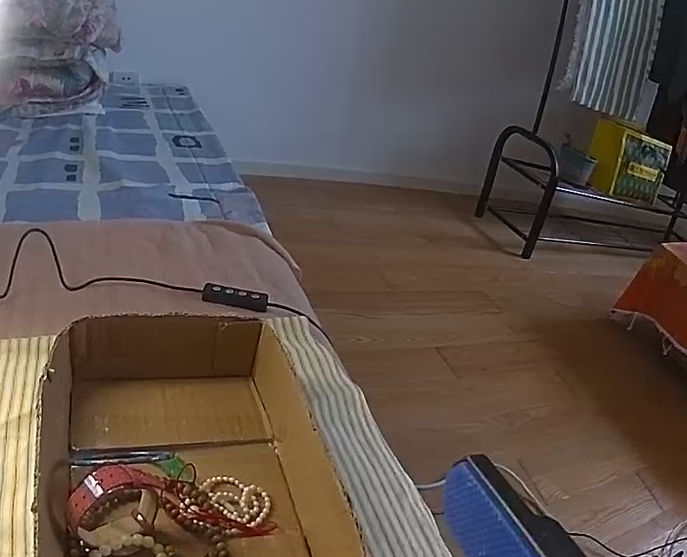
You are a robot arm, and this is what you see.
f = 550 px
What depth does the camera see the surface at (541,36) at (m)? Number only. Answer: 1.973
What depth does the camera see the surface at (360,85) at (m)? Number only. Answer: 1.836
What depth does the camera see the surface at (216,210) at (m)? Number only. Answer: 0.784
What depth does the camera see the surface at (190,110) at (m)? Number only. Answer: 1.301
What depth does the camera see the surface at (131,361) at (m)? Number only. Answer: 0.408
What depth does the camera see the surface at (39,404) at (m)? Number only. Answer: 0.294
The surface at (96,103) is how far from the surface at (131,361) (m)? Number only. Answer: 1.026
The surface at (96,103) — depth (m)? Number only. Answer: 1.194
